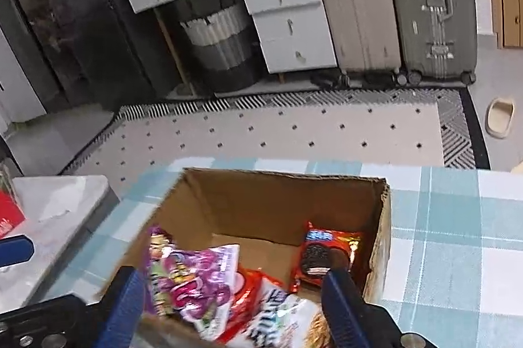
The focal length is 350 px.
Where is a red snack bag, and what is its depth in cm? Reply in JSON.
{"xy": [325, 249], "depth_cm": 27.2}
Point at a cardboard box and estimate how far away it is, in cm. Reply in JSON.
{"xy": [259, 210], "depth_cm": 32.3}
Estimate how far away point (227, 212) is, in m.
0.346
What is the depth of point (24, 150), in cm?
250.4
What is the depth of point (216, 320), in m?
0.241
